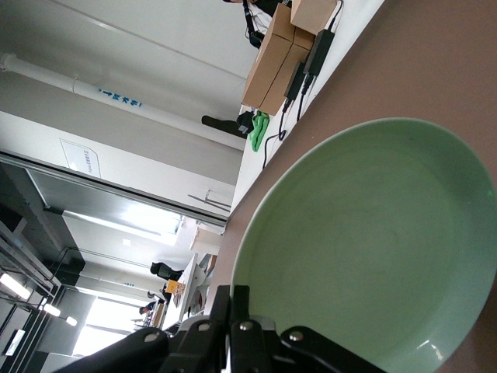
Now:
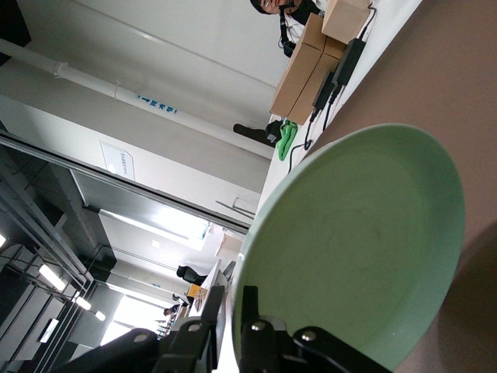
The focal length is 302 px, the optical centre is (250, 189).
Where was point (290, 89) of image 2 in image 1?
[261, 80]
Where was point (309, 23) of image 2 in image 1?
[277, 13]
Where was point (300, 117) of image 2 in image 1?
[272, 108]
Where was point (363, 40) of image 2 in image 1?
[332, 30]
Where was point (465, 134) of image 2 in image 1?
[440, 122]
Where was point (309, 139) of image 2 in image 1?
[283, 129]
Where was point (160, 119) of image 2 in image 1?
[124, 113]
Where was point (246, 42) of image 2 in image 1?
[210, 32]
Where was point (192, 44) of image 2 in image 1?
[154, 34]
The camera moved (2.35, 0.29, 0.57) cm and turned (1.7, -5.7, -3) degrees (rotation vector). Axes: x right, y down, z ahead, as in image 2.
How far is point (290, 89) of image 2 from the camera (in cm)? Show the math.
In image 1: (261, 80)
Lens distortion: small
Corrected for the turn = (261, 80) rotated by (-1.7, 5.7, 3) degrees = (296, 91)
Parallax in x = 296 - 290 = 6 px, too small to triangulate
Depth ≈ 101.6 cm
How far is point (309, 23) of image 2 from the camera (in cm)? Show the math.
In image 1: (277, 13)
Lens distortion: small
Corrected for the turn = (277, 13) rotated by (-1.7, 5.7, 3) degrees = (316, 25)
Parallax in x = 316 - 309 = 7 px, too small to triangulate
Depth ≈ 92.1 cm
